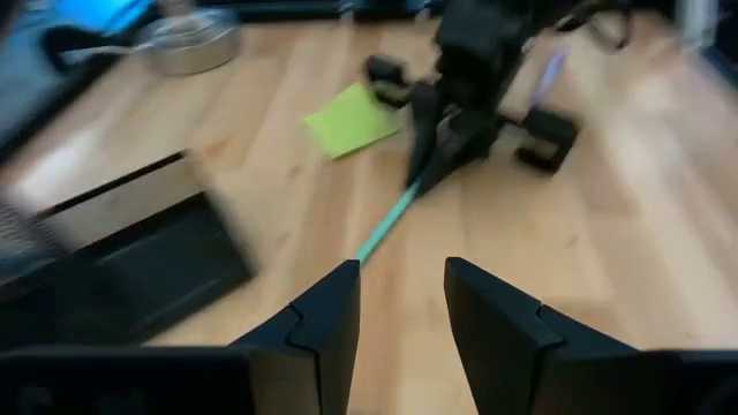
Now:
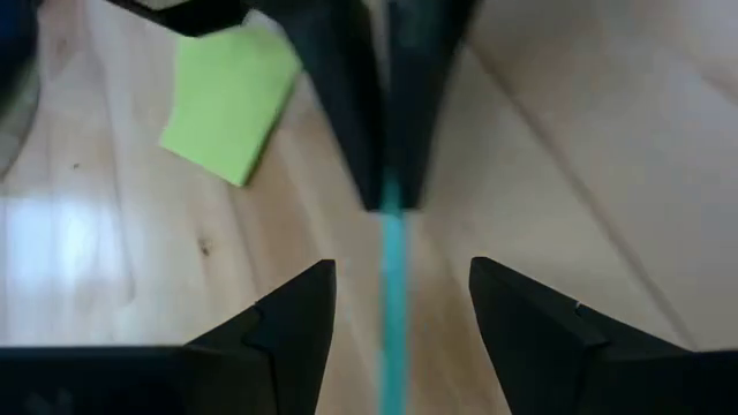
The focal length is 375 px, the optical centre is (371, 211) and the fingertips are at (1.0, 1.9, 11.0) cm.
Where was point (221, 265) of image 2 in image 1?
[298, 182]
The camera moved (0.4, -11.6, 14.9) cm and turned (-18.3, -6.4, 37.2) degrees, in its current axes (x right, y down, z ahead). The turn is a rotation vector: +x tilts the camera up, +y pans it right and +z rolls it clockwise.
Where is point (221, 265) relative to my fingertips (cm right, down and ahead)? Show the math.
Same point in image 1: (298, 182)
Lens distortion: small
Without the rotation = (298, 182) rotated by (18.3, 6.4, -37.2) degrees = (294, 105)
Parallax in y = 105 - 265 = -160 px
Pixels from centre = 105 - 211 = -106 px
Depth = (focal length × move down - pixels from centre × move ahead) / parallax = (375 × (-11.6) - (-106) × 14.9) / (-160) = (-4350 - (-1579.4)) / (-160) = -2770.6 / (-160) = 17.3 cm
Right of the camera = (x - centre x) × depth / focal length = (221 - 371) × 17.3 / 375 = -6.9 cm
Down from the camera = (y - centre y) × depth / focal length = (265 - 211) × 17.3 / 375 = 2.5 cm
Offset = (right, down, depth) - fingertips = (-6.9, 2.5, 17.3) - (1.0, 1.9, 11.0) = (-7.9, 0.6, 6.3) cm
Between the fingers? no
